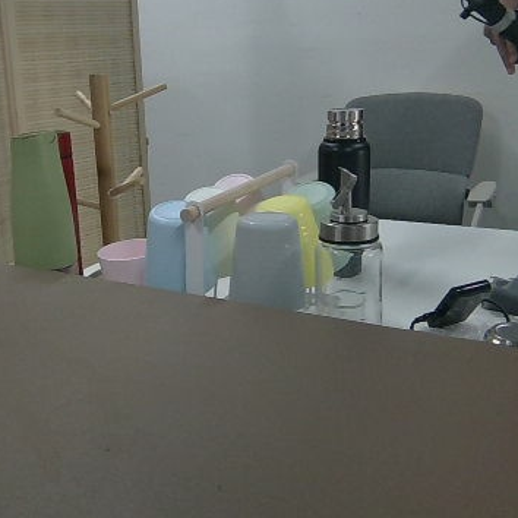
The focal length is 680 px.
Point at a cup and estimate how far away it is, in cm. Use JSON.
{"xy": [267, 256], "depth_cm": 61.6}
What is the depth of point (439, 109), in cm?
214.2
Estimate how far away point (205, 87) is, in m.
2.693
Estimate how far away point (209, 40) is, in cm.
263.4
